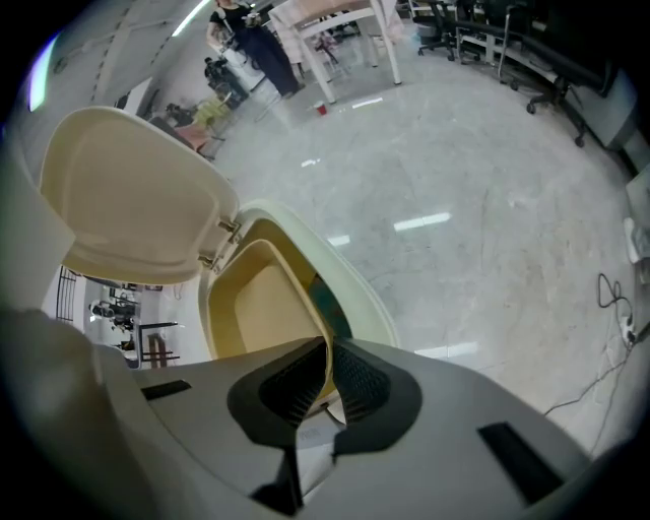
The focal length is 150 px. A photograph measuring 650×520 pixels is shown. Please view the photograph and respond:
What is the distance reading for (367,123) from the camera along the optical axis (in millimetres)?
644

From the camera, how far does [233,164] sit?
1.241 m

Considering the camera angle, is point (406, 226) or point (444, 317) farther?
point (406, 226)

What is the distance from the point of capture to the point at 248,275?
0.677 feet

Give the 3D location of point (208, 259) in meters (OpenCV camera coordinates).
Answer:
(-0.174, -0.002, 0.187)

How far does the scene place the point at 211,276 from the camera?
0.200 metres

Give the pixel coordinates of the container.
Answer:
(258, 304)

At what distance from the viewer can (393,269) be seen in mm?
452

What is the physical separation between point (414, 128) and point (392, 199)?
0.432 m

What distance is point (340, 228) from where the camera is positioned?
1.846 ft

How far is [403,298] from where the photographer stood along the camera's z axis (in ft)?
1.378

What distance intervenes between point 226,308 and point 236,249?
10.1cm

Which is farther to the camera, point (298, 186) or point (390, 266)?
point (298, 186)

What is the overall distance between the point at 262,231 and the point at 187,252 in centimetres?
10.9

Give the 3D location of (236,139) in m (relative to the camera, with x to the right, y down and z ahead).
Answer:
(-1.214, -1.577, 1.497)

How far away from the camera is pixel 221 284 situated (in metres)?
0.204

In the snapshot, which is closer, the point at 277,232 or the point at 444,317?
the point at 277,232

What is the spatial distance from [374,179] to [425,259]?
0.362 metres
